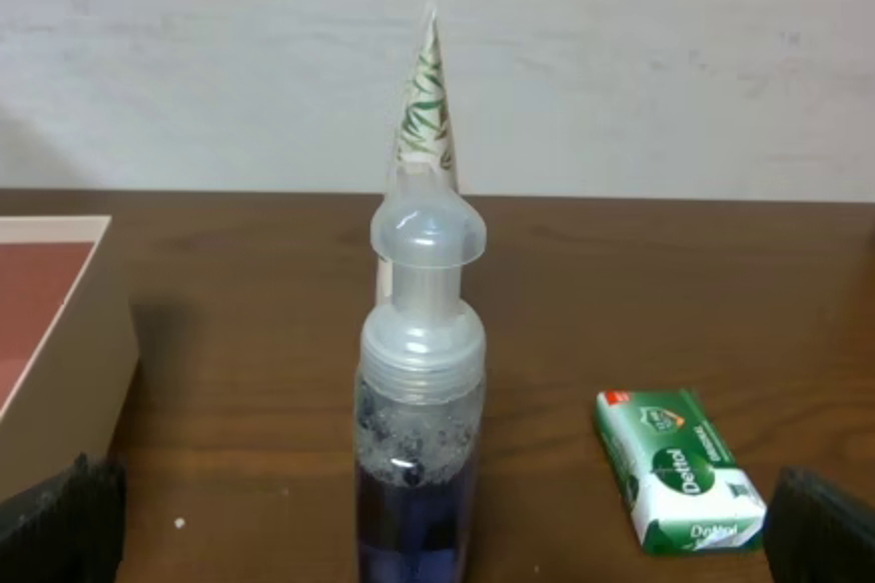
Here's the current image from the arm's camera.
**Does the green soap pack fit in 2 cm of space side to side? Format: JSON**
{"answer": false}

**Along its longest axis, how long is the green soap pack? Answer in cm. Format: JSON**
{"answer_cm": 8.5}

